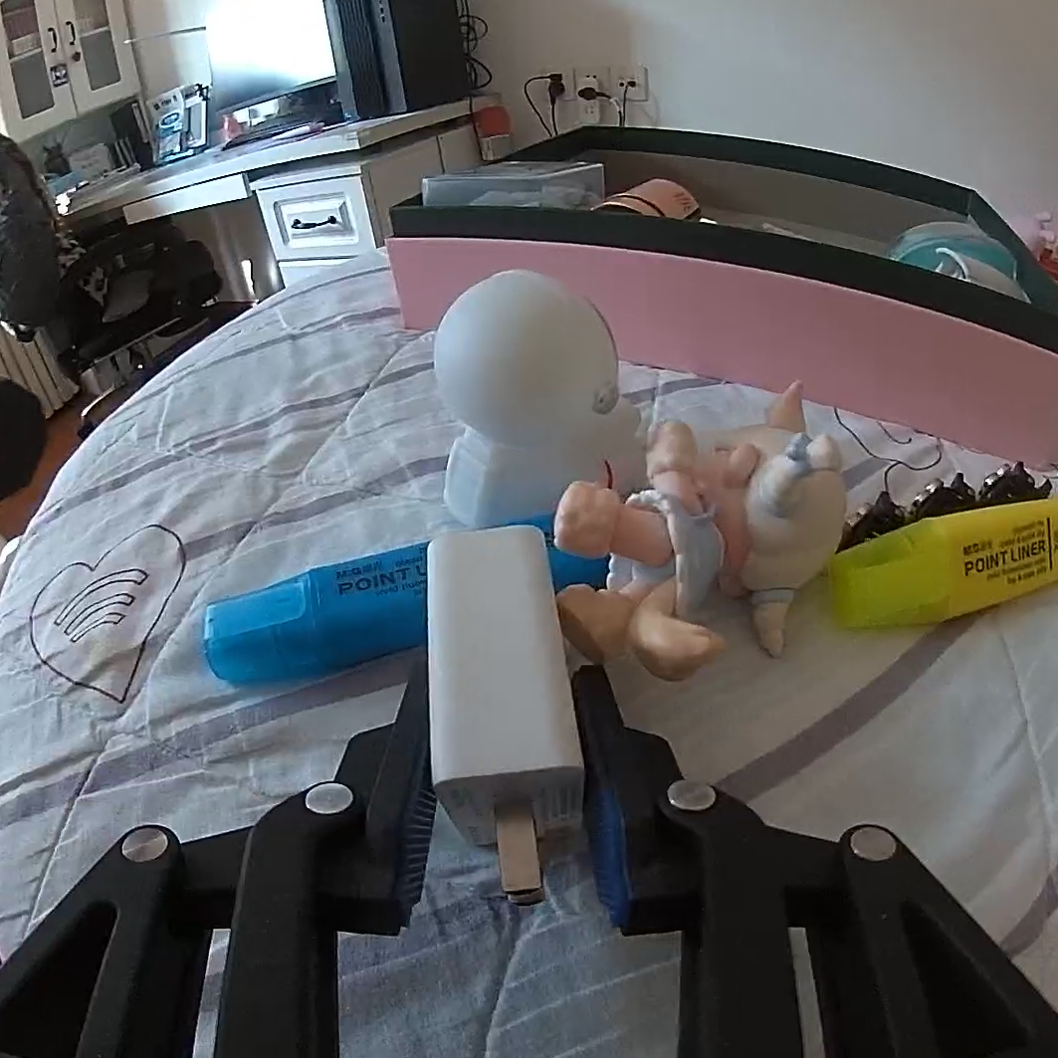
1. Does moving the blue highlighter seen at x=329, y=619 a short way to the left in the image take it farther from the yellow highlighter seen at x=933, y=569?
Yes
2. Using a depth slice that isolates whichever of the charger seen at x=507, y=749 and the blue highlighter seen at x=329, y=619 is nearer, would the slice contain the blue highlighter seen at x=329, y=619?
No
3. Keeping the yellow highlighter seen at x=933, y=569 visible while masking the blue highlighter seen at x=329, y=619, from which side of the image should a card slide in: right or left?
Left
4. Printing this photo line by line beginning at the top, would the yellow highlighter seen at x=933, y=569 start printing earlier than the charger seen at x=507, y=749?
Yes
5. Using a heat-style depth colormap where near is light and far is dark, would the charger seen at x=507, y=749 or the blue highlighter seen at x=329, y=619 be the darker patch? Answer the blue highlighter seen at x=329, y=619 or the charger seen at x=507, y=749.
The blue highlighter
